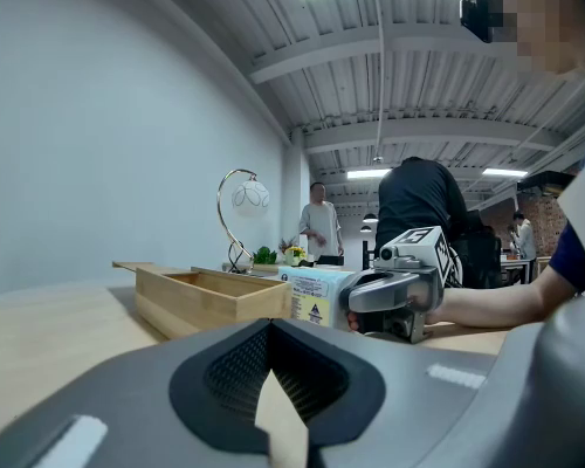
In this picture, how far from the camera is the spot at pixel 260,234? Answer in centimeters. It's about 193 cm away.
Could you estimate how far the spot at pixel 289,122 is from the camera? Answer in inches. About 108 in from the camera.
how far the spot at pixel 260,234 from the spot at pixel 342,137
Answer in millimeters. Estimated: 2218 mm.
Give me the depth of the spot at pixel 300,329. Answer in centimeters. The camera is 7 cm from the spot at pixel 300,329.
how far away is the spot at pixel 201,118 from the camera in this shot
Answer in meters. Depth: 1.07 m.
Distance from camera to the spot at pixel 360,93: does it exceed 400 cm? No
